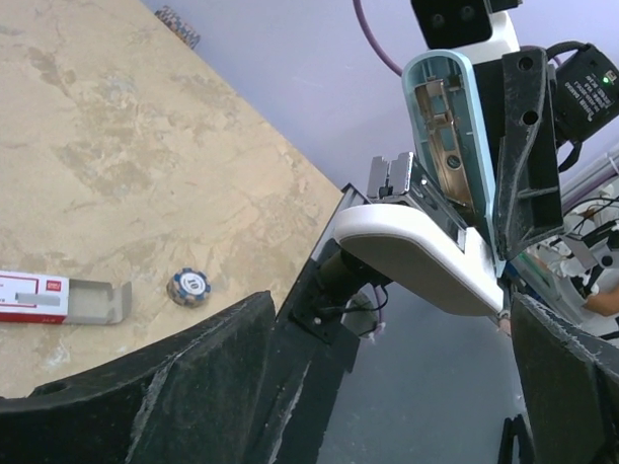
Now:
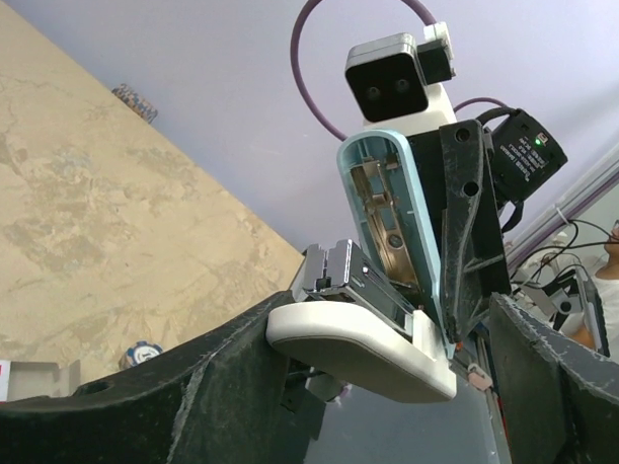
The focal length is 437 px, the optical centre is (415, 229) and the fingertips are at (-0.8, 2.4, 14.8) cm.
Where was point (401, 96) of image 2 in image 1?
[466, 25]
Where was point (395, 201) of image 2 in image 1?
[456, 121]
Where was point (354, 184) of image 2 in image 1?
[417, 103]
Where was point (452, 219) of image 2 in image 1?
[509, 146]
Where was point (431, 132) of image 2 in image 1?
[493, 61]
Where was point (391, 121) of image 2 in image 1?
[453, 51]
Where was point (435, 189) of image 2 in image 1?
[494, 119]
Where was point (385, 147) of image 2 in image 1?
[448, 68]
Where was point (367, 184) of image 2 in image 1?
[429, 104]
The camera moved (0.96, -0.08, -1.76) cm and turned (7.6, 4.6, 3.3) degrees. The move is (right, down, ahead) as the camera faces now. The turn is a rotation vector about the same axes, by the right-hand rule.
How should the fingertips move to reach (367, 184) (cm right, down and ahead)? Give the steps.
Same point in image 1: (429, 104)
Lens distortion: small
With the camera's turn undone = (429, 104) rotated by (-7.6, -4.6, -3.3) degrees = (389, 165)
Shift in x = 389 - 367 = 22 px
Pixels from centre = 389 - 415 = -26 px
Depth = (focal length · move right - pixels from centre · move ahead) / shift = (437 · 0.96 - (-26) · (-1.76)) / 22 = (419.52 - 45.76) / 22 = 373.76 / 22 = 17.0 cm
Right of the camera = (x - centre x) · depth / focal length = (367 - 415) · 17.0 / 437 = -1.9 cm
Down from the camera = (y - centre y) · depth / focal length = (184 - 229) · 17.0 / 437 = -1.8 cm
Offset = (right, down, depth) - fingertips = (-1.9, -1.8, 17.0) - (-0.8, 2.4, 14.8) = (-1.1, -4.2, 2.2) cm
Would the fingertips close on that exact spot? no
